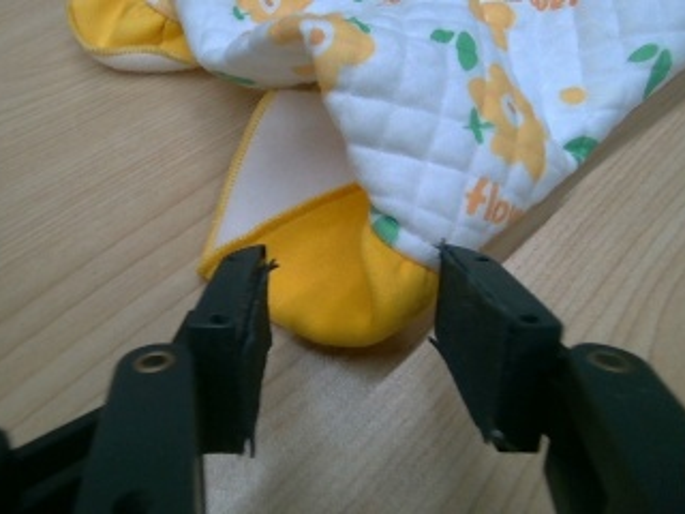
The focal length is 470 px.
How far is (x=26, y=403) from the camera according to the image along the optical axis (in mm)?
116

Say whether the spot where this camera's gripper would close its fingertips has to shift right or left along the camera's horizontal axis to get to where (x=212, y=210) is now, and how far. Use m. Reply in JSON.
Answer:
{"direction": "left", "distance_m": 0.042}

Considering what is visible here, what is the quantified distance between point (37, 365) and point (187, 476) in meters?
0.100

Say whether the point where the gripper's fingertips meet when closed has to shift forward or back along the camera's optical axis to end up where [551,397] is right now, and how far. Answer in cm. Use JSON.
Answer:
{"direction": "back", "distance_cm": 4.1}

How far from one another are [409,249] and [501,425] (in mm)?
38

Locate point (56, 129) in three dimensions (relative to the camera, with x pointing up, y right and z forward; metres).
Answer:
(0.047, -0.106, 0.164)

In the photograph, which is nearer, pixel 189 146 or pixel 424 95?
pixel 424 95

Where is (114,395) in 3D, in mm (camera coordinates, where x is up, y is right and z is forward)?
(-18, -30, 60)

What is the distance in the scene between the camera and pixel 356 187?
128mm

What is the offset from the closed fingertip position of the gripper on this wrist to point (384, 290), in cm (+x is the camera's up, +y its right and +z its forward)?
(0.0, 0.9, -0.8)

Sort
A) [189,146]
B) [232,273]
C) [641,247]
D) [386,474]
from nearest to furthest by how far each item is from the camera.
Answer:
[232,273] < [386,474] < [641,247] < [189,146]

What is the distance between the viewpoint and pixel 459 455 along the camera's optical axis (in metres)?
0.111

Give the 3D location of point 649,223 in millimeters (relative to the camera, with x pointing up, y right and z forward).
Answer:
(10, 88, 140)

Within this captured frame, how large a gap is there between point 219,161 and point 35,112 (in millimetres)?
80

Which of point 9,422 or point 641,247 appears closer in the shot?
point 9,422

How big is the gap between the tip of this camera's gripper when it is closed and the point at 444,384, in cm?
3.5

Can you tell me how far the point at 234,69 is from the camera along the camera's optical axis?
13.8 cm

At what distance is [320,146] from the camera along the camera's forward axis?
0.136 m

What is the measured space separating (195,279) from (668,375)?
0.125 m

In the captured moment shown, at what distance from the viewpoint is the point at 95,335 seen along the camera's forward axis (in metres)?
0.126

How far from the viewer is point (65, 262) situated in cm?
13.7

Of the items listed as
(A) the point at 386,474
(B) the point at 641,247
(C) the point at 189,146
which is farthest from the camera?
(C) the point at 189,146

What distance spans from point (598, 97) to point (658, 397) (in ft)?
0.348

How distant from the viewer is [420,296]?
0.095 meters

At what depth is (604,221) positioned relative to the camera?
141 mm

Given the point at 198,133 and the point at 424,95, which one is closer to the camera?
the point at 424,95

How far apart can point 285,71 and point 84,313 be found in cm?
9.0
